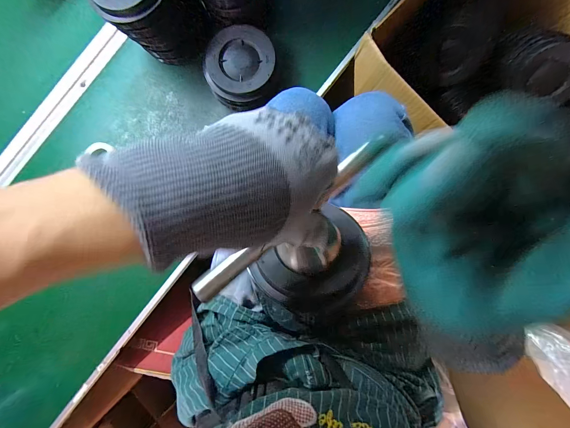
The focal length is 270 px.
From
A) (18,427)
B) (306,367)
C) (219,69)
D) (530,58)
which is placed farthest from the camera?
(18,427)

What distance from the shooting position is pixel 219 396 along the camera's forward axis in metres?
0.332

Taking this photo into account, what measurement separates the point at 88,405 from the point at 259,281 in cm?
75.4

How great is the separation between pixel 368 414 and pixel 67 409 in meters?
0.512

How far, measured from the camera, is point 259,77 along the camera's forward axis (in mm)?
433

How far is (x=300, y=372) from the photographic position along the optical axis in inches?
12.66

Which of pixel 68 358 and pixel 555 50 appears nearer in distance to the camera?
pixel 555 50

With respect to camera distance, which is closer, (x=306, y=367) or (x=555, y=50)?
(x=306, y=367)

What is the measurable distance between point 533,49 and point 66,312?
107.9cm

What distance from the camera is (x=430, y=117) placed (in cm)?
43.6

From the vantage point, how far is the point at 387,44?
0.630 metres

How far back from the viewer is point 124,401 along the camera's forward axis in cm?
73.2

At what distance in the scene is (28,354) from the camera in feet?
1.809

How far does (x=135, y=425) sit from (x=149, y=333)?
0.403 metres

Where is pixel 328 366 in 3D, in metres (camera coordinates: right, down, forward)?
(0.055, 0.192, 0.340)

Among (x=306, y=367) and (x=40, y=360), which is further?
(x=40, y=360)

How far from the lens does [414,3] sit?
0.577 m

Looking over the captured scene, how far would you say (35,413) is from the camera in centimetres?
56.7

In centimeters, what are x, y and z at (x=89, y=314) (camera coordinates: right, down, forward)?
(-47.9, 24.8, 66.3)

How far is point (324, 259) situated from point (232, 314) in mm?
187

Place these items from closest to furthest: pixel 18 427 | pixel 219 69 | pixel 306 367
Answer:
pixel 306 367, pixel 219 69, pixel 18 427

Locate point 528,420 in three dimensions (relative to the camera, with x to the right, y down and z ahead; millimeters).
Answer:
(163, 138, 181)

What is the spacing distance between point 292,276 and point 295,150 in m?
0.151
